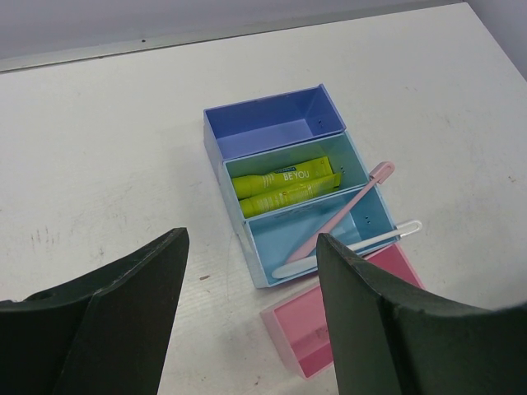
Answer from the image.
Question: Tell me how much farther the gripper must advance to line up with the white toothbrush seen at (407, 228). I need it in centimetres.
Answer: 12.8 centimetres

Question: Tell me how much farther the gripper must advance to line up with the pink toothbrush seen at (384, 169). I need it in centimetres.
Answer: 19.0 centimetres

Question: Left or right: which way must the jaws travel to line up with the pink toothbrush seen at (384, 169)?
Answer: right

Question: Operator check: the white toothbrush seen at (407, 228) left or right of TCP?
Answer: right

